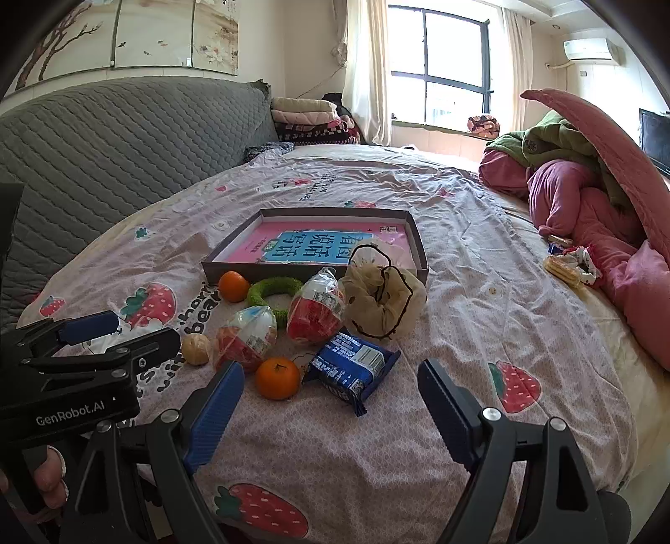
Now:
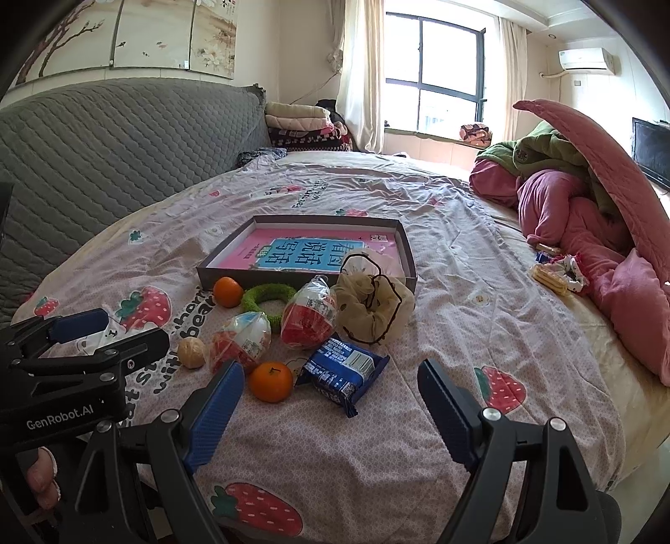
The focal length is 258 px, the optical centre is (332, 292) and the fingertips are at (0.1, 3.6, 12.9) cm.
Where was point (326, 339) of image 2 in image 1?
[334, 333]
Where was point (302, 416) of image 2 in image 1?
[309, 415]
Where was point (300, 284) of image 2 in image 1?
[307, 277]
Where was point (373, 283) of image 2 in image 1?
[383, 275]
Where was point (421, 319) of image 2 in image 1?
[433, 312]
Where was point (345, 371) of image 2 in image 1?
[354, 367]
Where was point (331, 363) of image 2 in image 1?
[340, 359]
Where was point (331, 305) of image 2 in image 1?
[339, 298]
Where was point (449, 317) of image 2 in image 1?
[462, 310]
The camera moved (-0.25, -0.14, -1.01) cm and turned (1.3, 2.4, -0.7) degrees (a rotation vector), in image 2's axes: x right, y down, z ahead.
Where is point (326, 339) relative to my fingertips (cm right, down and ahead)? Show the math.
In image 1: (334, 333)
Lens distortion: small
Corrected for the turn = (334, 333) rotated by (-1.3, -2.4, 0.7) degrees = (323, 339)
Disparity in x = 323 - 326 = -3 px, too small to triangulate
Depth ≈ 24.2 cm
Right of the camera = (x - centre x) * depth / focal length = (326 - 332) * 24.2 / 258 = -0.6 cm
Down from the camera = (y - centre y) * depth / focal length = (339 - 292) * 24.2 / 258 = 4.4 cm
Offset = (right, down, depth) - fingertips = (-0.6, 4.4, 24.2) - (0.1, 3.6, 12.9) = (-0.7, 0.8, 11.3) cm
Between the fingers? no
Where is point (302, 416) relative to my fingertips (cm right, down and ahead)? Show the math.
In image 1: (309, 415)
Lens distortion: small
Corrected for the turn = (309, 415) rotated by (-1.3, -2.4, 0.7) degrees = (296, 423)
Disparity in y = 423 - 416 = 7 px, too small to triangulate
Depth ≈ 19.5 cm
Right of the camera ≈ -2.5 cm
Down from the camera ≈ 10.3 cm
Offset = (right, down, depth) - fingertips = (-2.5, 10.3, 19.5) - (0.1, 3.6, 12.9) = (-2.6, 6.7, 6.6) cm
Between the fingers? no
